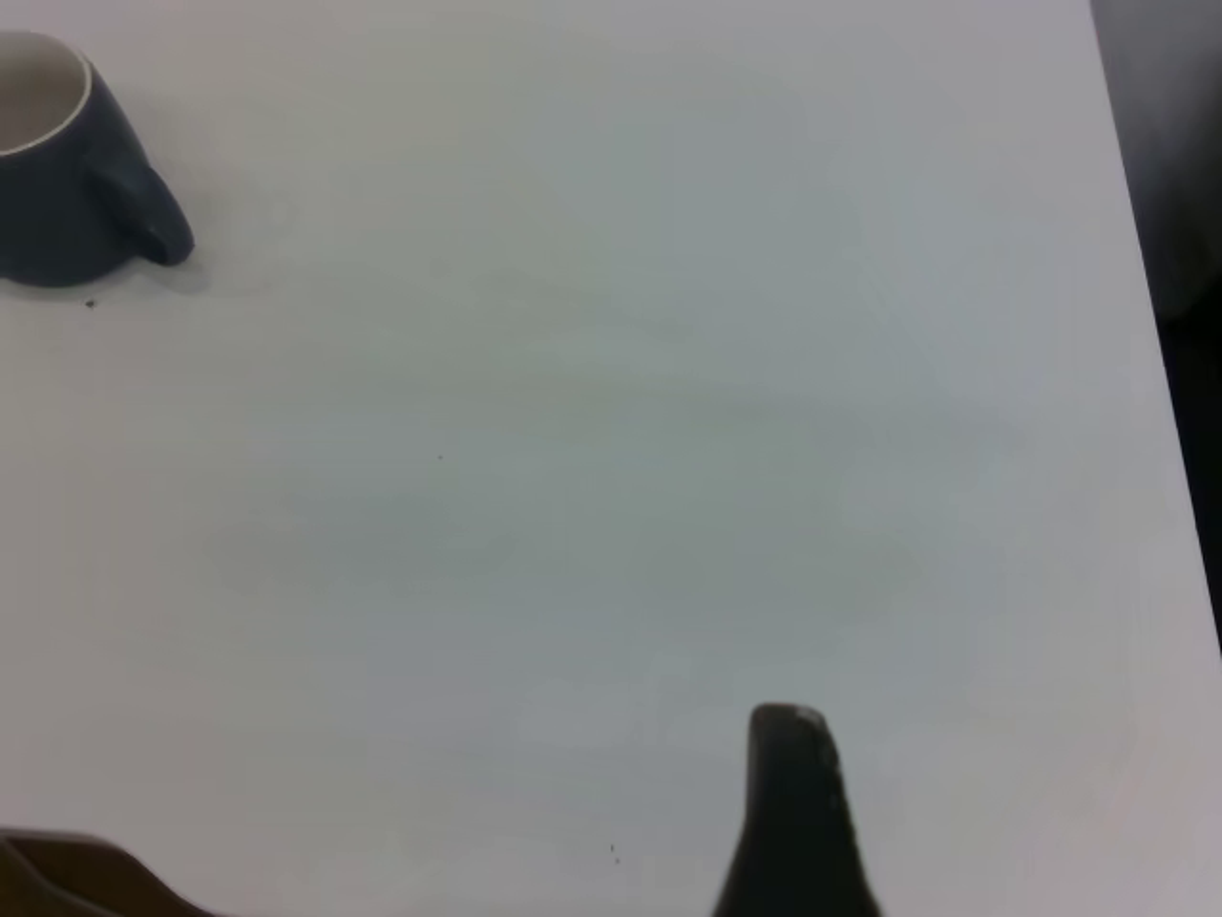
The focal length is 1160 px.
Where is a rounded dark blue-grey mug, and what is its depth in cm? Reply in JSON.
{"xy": [58, 182], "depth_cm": 50.0}
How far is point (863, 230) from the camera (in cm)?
58.6
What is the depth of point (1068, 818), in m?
0.454
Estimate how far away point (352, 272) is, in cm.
56.3
